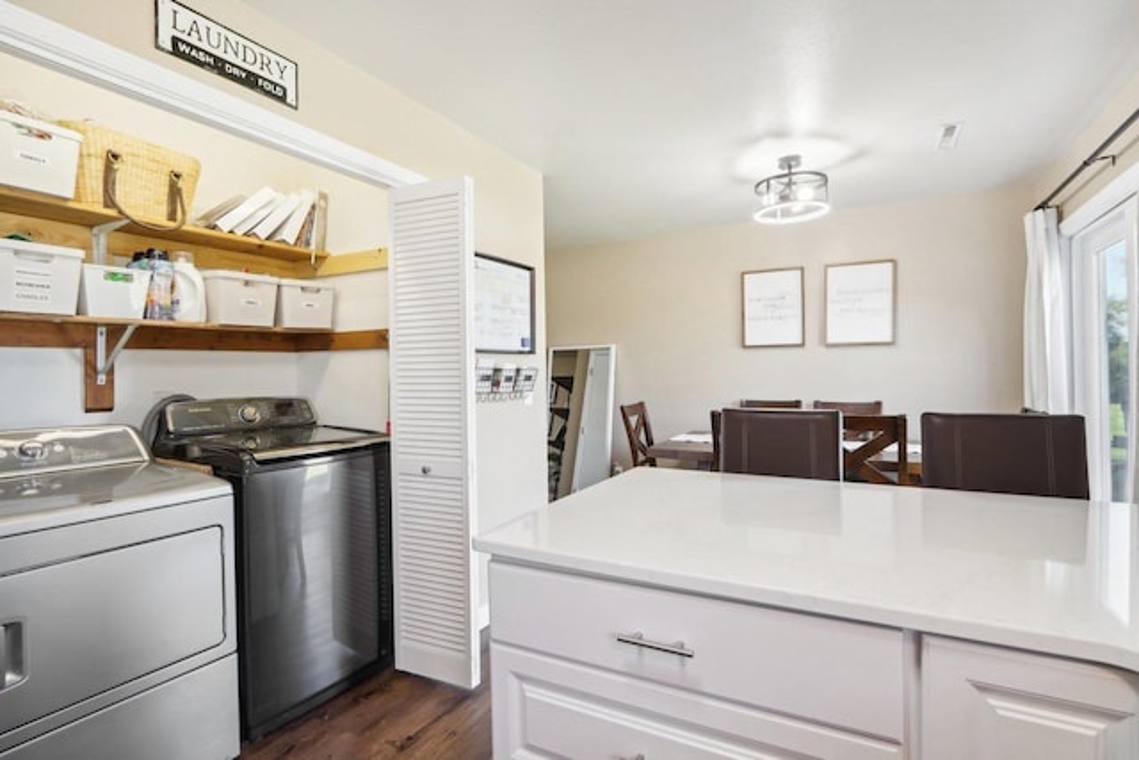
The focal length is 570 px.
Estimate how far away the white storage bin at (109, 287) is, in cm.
192.1
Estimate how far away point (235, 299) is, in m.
2.309
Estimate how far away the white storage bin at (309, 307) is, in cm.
248.6
